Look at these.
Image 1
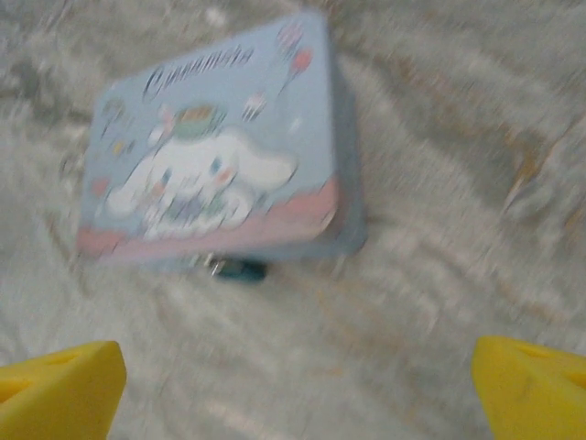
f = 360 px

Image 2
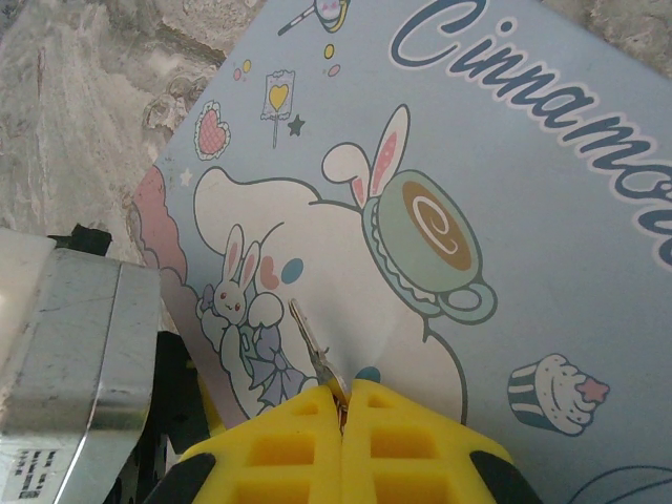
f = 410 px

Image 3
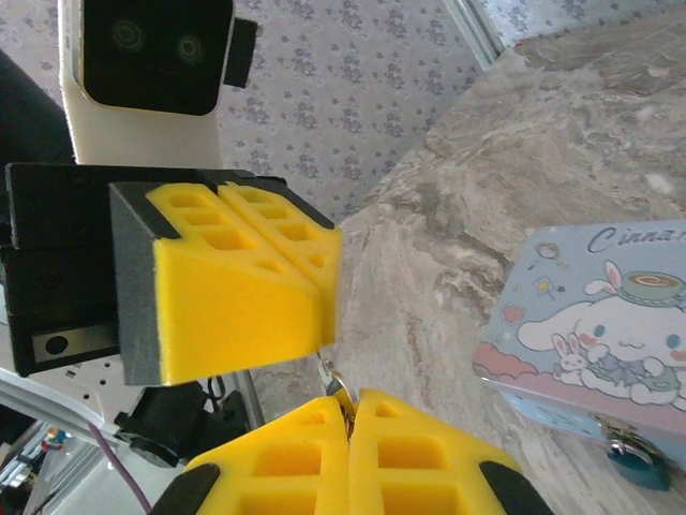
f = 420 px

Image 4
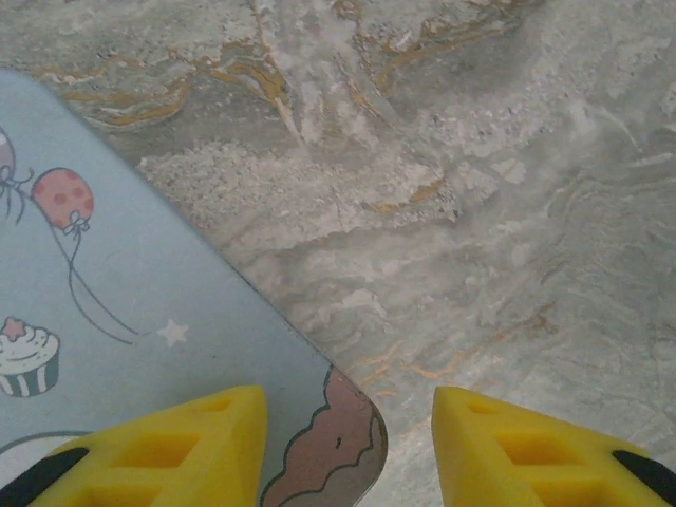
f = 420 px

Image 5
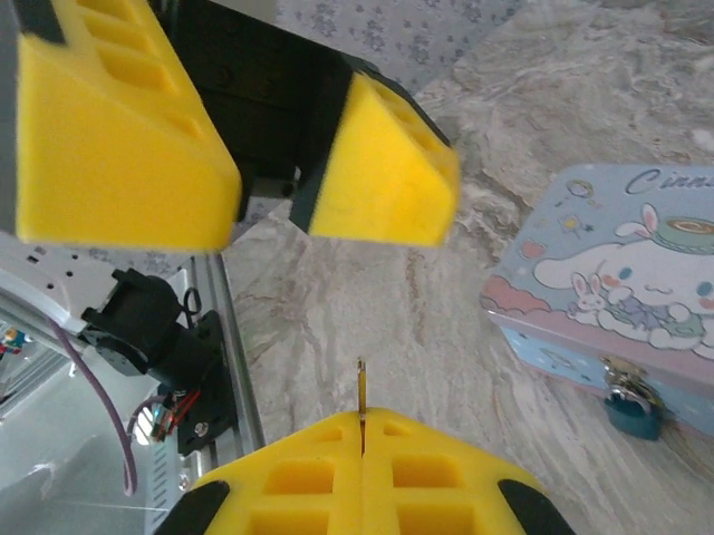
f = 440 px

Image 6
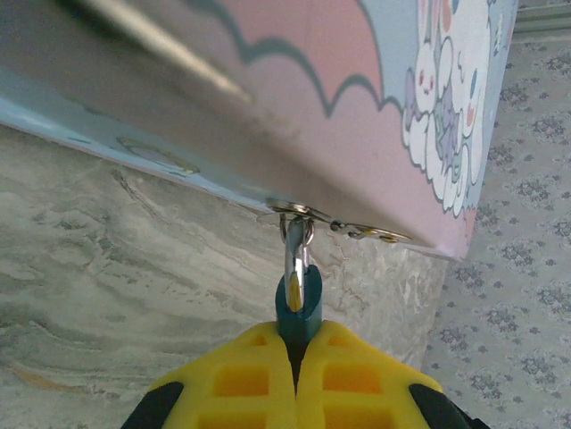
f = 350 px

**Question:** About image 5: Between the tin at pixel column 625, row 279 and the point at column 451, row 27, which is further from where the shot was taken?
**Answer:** point at column 451, row 27

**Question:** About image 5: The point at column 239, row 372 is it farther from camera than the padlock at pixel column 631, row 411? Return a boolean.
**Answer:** true

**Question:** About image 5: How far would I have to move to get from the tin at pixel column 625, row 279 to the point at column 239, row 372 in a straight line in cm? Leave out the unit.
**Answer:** 38.2

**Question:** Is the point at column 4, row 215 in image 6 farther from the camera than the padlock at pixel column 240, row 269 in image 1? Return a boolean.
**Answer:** false

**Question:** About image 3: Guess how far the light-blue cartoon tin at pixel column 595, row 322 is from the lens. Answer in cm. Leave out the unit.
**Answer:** 24.3

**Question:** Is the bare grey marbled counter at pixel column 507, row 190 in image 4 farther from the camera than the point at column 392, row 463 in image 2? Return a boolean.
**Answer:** true

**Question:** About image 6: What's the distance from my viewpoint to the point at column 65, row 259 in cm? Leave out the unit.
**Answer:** 9.4

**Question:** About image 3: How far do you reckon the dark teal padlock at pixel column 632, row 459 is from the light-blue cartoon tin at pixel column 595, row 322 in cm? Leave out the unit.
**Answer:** 7.6

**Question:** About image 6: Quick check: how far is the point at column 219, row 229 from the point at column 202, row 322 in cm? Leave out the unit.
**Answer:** 3.8

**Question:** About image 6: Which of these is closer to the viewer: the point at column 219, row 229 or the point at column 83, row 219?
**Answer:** point at column 83, row 219

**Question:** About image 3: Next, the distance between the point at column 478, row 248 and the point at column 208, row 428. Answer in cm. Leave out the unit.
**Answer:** 36.9

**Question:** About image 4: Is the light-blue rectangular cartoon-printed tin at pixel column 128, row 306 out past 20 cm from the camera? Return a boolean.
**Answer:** false

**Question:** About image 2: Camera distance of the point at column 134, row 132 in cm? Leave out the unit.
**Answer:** 28.6

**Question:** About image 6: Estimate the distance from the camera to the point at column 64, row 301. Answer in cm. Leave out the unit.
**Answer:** 9.6

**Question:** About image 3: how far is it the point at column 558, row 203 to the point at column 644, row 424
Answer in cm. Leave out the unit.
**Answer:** 28.0

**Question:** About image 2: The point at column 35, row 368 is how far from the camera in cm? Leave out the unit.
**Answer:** 6.4

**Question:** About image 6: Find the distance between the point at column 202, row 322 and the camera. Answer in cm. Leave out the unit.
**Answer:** 14.1

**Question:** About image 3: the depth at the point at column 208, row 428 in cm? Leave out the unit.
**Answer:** 47.8

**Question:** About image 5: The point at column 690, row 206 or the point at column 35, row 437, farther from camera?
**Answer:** point at column 35, row 437

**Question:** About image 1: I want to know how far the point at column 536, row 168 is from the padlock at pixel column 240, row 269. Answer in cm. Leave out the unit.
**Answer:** 18.4

